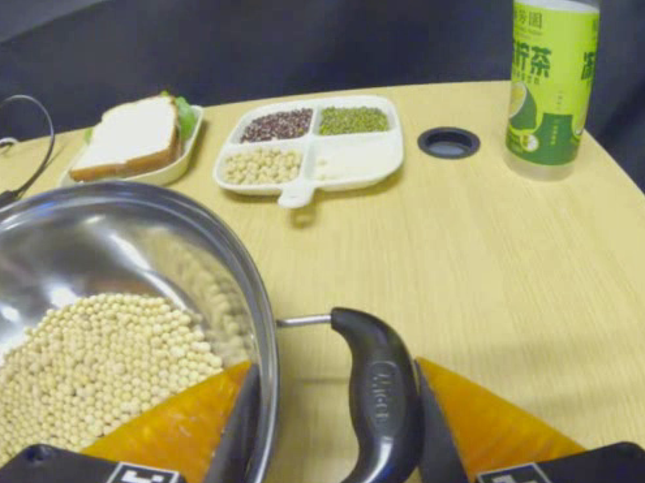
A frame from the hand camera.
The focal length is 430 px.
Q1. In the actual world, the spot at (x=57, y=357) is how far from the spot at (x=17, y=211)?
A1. I'd say 11.3 cm.

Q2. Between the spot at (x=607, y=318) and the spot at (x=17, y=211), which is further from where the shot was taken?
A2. I'd go with the spot at (x=17, y=211).

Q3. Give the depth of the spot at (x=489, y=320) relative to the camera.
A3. Close to 21.4 cm.

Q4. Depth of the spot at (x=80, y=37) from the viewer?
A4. Roughly 51.6 cm.

